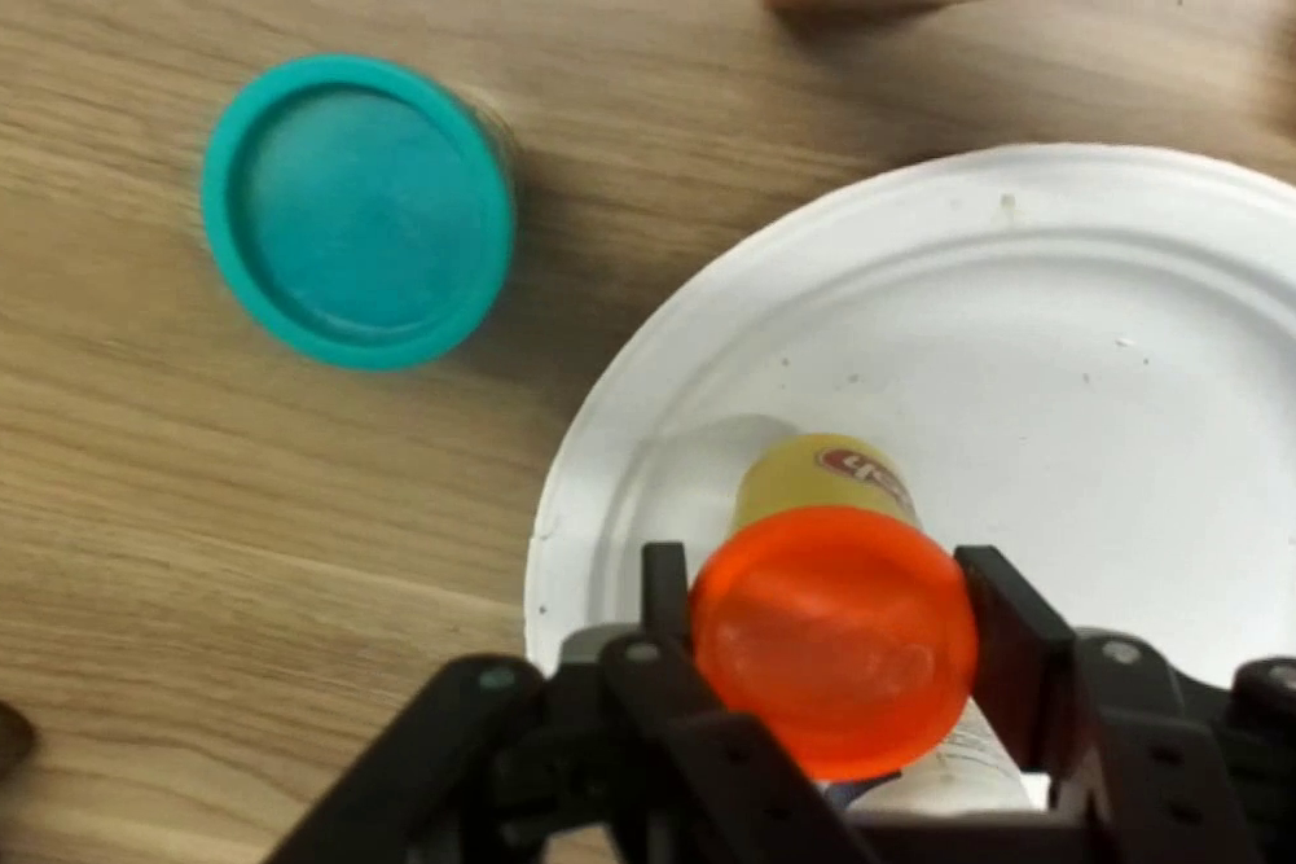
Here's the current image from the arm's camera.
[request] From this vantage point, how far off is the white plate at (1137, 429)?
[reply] 0.217 m.
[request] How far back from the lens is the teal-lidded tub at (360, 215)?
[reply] 0.159 m.
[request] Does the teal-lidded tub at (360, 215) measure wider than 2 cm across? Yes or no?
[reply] Yes.
